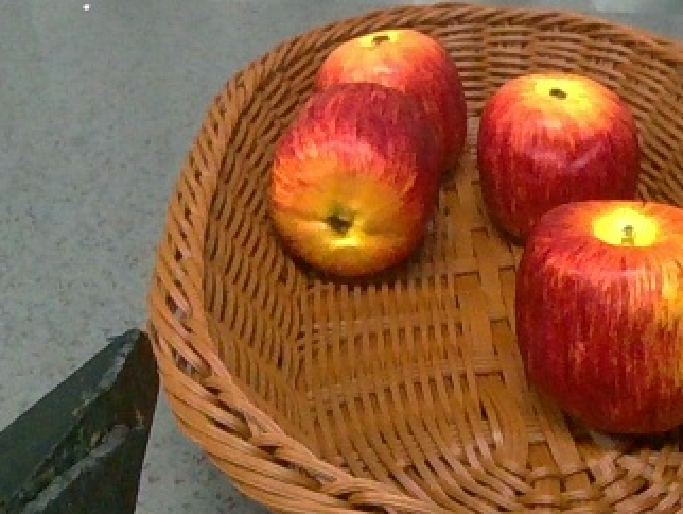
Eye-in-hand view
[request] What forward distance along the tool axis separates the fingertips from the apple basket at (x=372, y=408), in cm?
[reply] 12 cm
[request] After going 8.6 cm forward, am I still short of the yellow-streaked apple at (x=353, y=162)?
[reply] yes
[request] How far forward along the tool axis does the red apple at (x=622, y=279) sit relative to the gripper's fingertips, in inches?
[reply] 4 in
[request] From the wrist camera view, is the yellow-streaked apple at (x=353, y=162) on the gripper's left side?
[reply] yes
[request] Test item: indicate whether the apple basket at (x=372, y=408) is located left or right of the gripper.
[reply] left
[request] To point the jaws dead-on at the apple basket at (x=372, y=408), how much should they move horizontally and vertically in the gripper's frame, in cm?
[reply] 2 cm to the left and 14 cm down
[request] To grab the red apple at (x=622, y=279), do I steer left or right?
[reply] right
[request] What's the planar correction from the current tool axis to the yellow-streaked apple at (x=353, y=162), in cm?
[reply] 3 cm to the left and 8 cm down
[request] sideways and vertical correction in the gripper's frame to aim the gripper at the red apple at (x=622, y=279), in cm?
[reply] 5 cm to the right and 8 cm down
